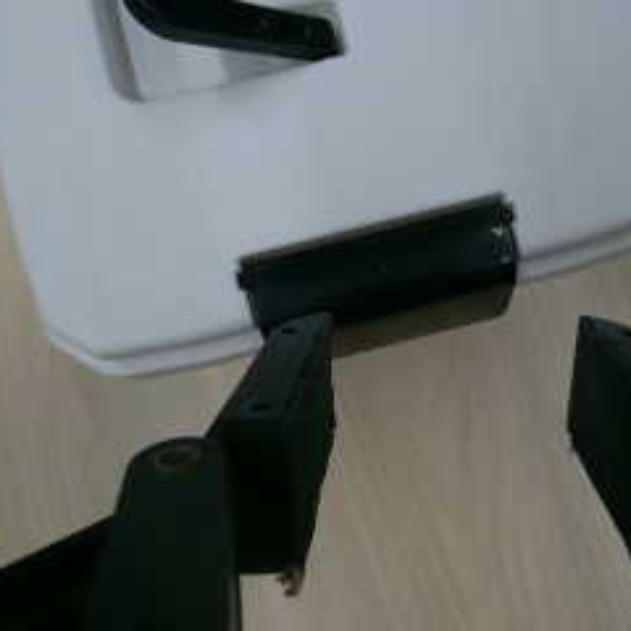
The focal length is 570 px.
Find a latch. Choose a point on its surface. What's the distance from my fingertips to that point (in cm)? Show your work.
Where the fingertips would meet: pixel (440, 359), depth ≈ 11.2 cm
Latch: pixel (377, 277), depth ≈ 14.2 cm
Forward = object depth - fingertip depth = 14.2 - 11.2 = 3.0 cm
Right of the fingertips ≈ -1.3 cm
Down from the fingertips ≈ -1.8 cm
Distance = √(forward² + right² + down²) = √(3.0² + (-1.3)² + (-1.8)²) = 3.7 cm
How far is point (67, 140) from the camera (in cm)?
14.0
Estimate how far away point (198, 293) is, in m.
0.140
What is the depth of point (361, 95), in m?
0.144
